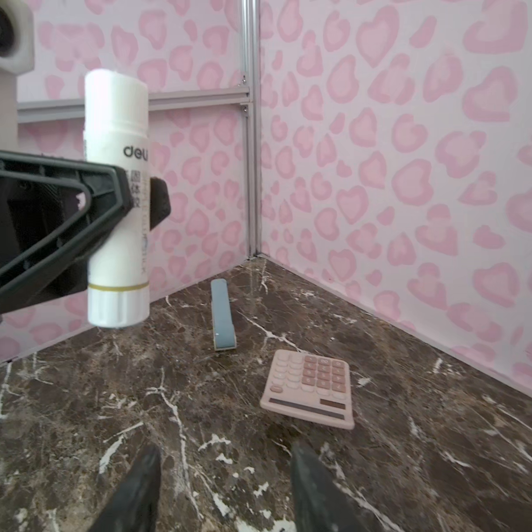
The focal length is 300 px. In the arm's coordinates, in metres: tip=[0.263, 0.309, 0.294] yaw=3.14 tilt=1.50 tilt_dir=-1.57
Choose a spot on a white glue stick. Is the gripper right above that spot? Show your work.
White glue stick: pixel (115, 93)
Where the gripper would land: below the image
Error right in the image ≈ -0.029 m
Error up in the image ≈ 0.067 m
Image right, in the arm's axes = (cos(yaw), sin(yaw)) = (cos(3.14), sin(3.14)) = (-1.000, 0.002)
Image up, in the arm's axes = (-sin(yaw), cos(yaw)) = (-0.002, -1.000)
Move = error right × image right + error up × image up = -0.029 × (-1.000, 0.002) + 0.067 × (-0.002, -1.000) = (0.029, -0.067) m
Goal = tip + move = (0.263, 0.309) + (0.029, -0.067) = (0.292, 0.242) m
Distance to move = √(0.029² + (-0.067)²) = 0.073 m
Lined up (within 0.02 m)? 0.073 ≥ 0.02, so no
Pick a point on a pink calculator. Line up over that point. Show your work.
Pink calculator: pixel (307, 389)
Where the gripper would land: below the image
Error right in the image ≈ 0.104 m
Error up in the image ≈ 0.231 m
Image right, in the arm's axes = (cos(yaw), sin(yaw)) = (cos(3.14), sin(3.14)) = (-1.000, 0.002)
Image up, in the arm's axes = (-sin(yaw), cos(yaw)) = (-0.002, -1.000)
Move = error right × image right + error up × image up = 0.104 × (-1.000, 0.002) + 0.231 × (-0.002, -1.000) = (-0.104, -0.231) m
Goal = tip + move = (0.263, 0.309) + (-0.104, -0.231) = (0.159, 0.078) m
Distance to move = √((-0.104)² + (-0.231)²) = 0.253 m
Lined up to begin with (within 0.02 m)? 0.253 ≥ 0.02, so no
